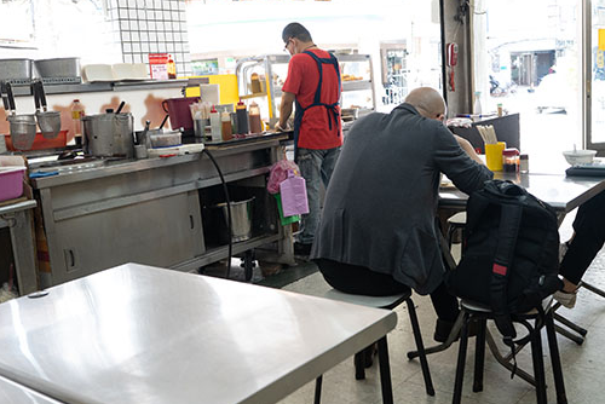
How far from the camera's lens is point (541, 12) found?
41.6ft

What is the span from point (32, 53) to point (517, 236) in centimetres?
509

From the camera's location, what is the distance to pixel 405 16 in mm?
11728

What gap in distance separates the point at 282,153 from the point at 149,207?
1.19 m

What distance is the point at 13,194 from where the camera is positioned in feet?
11.3

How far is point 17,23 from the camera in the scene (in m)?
6.23

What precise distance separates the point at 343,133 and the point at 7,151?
7.66 ft

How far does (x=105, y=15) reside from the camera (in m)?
5.60

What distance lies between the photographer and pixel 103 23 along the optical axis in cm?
565

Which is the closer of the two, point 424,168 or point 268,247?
point 424,168

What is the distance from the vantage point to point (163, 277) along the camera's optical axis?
82.2 inches

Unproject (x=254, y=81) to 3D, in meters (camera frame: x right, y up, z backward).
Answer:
(-0.41, 1.06, -6.09)

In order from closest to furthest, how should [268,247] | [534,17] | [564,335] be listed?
[564,335]
[268,247]
[534,17]

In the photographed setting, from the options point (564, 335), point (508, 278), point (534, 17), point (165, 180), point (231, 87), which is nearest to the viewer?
point (508, 278)

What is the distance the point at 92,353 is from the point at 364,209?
1.48 meters

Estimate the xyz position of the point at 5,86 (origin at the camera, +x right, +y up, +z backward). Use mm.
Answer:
(-1779, 697, -4265)

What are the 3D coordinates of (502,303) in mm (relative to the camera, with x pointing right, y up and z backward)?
(731, -368, -2496)

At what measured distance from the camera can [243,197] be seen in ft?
16.4

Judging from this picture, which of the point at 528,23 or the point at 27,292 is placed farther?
the point at 528,23

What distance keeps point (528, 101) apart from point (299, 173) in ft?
34.8

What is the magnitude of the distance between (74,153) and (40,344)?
9.40ft

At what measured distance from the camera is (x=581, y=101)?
709 cm

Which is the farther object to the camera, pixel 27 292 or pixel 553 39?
pixel 553 39
